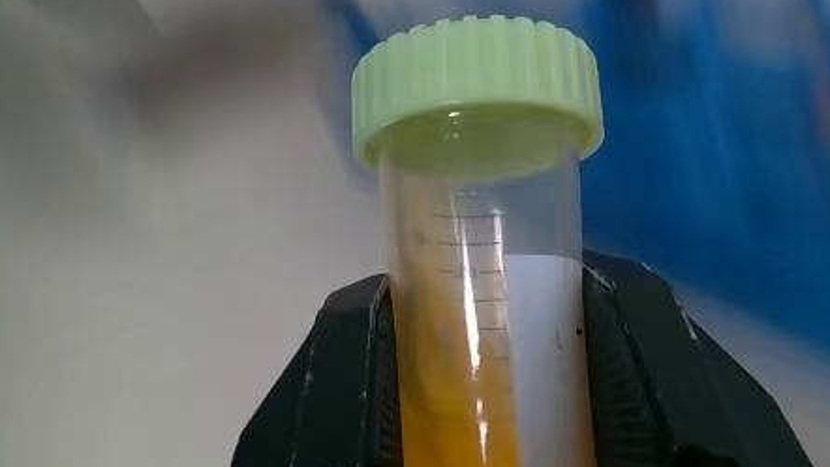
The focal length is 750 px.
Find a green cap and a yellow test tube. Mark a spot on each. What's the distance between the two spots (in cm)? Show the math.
Green cap: pixel (515, 62), depth ≈ 8.8 cm
Yellow test tube: pixel (477, 113), depth ≈ 8.9 cm
Offset in the image plane ≈ 0.7 cm
Depth offset = 8.9 - 8.8 = 0.1 cm
Straight-line distance = sqrt(offset in the image plane^2 + depth offset^2) = sqrt(0.7^2 + 0.1^2) = 0.7 cm
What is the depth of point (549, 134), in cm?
9.3
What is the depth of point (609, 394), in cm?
8.3
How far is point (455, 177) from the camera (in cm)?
9.2
